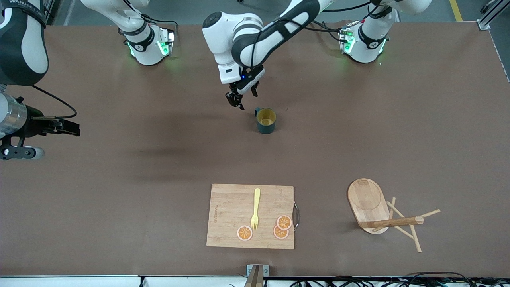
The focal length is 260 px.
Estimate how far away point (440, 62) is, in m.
1.274
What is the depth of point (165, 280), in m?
0.966
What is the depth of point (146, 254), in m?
0.988
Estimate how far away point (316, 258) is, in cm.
97.3
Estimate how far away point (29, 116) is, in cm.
59.2
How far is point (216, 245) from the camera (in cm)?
98.5
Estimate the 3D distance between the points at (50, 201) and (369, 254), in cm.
126.6
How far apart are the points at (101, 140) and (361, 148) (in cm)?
113.6
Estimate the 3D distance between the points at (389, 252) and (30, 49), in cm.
118.4
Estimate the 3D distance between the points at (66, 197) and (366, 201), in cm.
120.6
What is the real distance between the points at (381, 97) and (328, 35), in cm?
41.3
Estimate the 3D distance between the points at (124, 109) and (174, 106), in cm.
23.1
